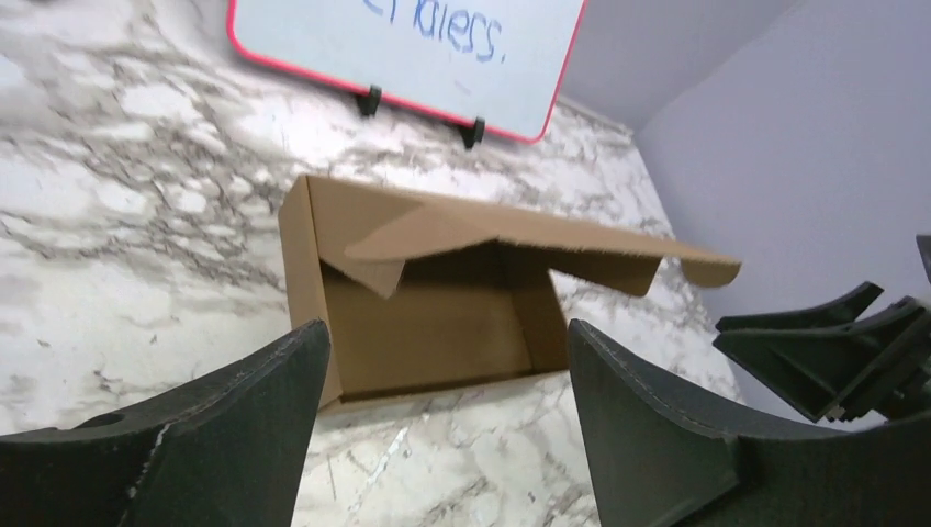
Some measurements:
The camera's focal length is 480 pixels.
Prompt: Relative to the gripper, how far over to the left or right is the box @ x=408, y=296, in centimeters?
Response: About 5.0 centimeters left.

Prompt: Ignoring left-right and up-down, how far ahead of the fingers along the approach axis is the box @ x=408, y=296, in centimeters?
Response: About 19.6 centimeters, forward only.

